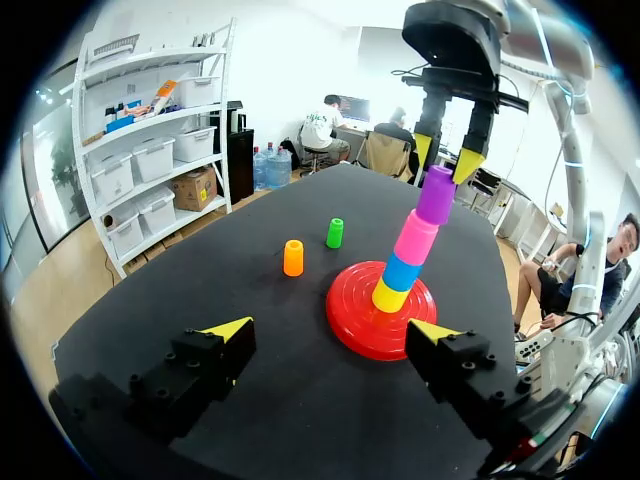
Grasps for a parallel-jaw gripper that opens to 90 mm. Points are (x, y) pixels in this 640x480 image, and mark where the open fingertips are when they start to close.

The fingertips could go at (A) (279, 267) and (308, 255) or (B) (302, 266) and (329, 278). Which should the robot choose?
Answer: A

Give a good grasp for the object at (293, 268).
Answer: [[278, 260], [308, 261]]

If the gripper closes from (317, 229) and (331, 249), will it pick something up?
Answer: No

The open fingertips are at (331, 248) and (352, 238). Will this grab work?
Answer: No

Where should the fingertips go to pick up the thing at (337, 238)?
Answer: [[323, 233], [346, 238]]

